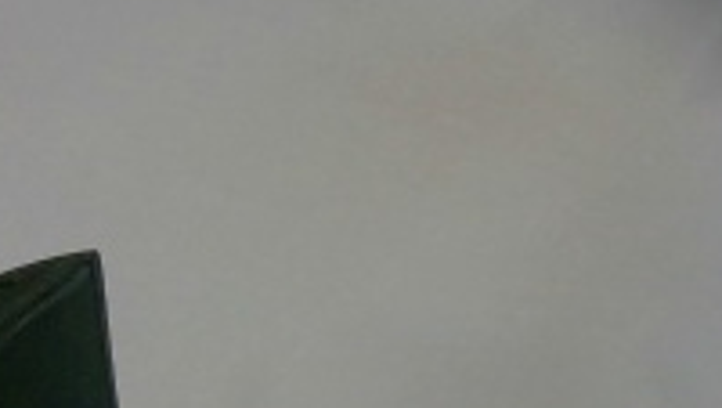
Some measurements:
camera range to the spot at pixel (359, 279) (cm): 22
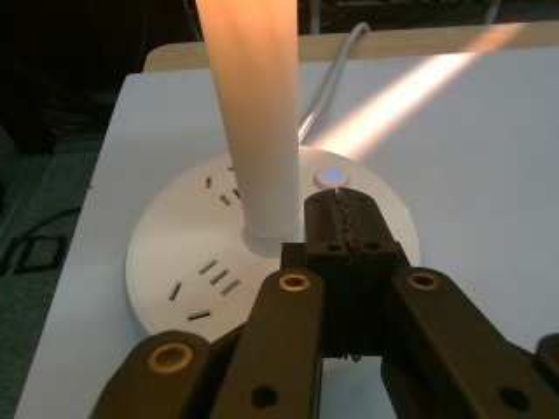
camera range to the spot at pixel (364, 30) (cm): 38
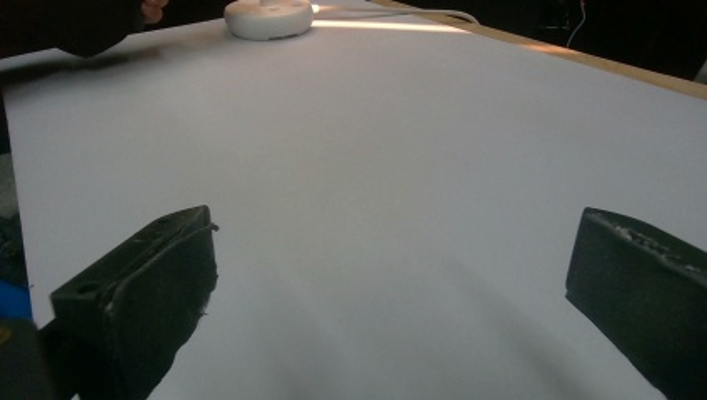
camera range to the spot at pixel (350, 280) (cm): 18
